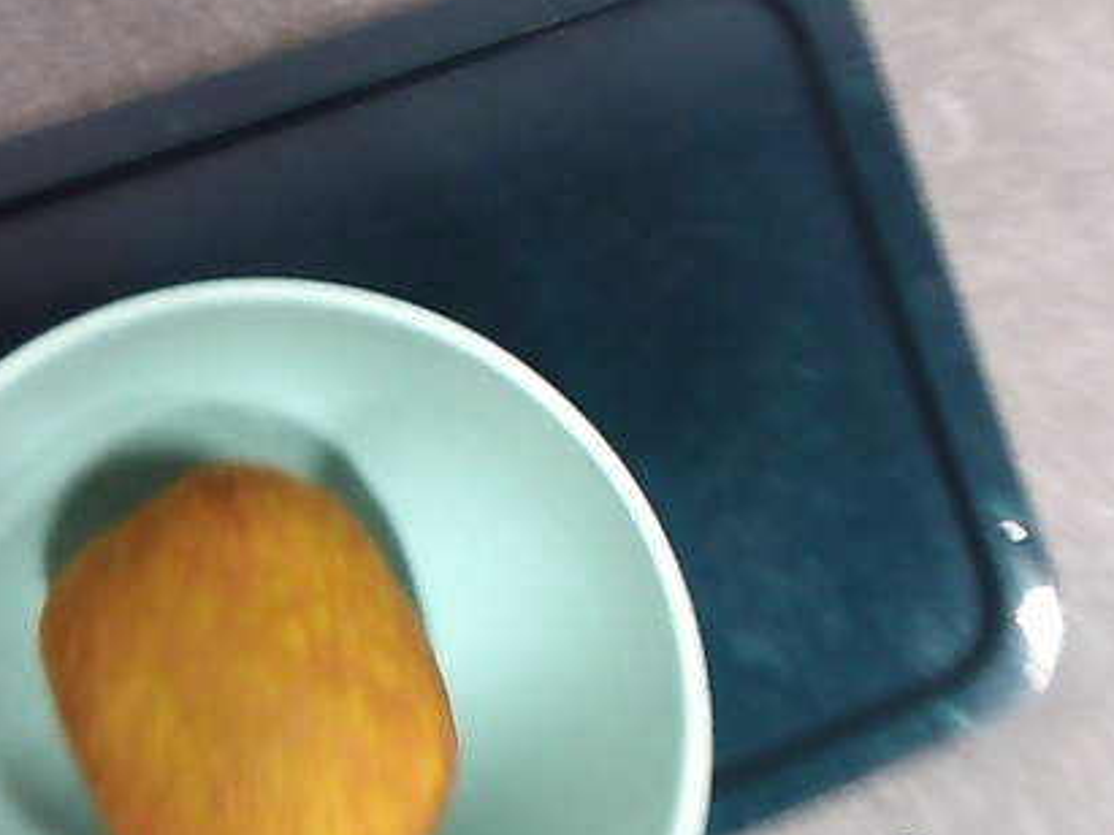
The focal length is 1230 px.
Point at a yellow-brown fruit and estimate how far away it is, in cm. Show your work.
Position in the image: (250, 700)
Edges: (82, 778), (422, 623)
Apparent size = sqrt((422 - 82)^2 + (778 - 623)^2) = 374 px
Actual size ≈ 5.6 cm
Depth = focal length * actual size / apparent size = 1230 * 5.6 / 374 = 18.4 cm
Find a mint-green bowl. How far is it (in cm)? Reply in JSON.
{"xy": [589, 546], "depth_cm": 19.0}
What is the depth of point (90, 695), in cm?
17.7
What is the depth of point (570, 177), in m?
0.234
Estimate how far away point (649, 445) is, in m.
0.237
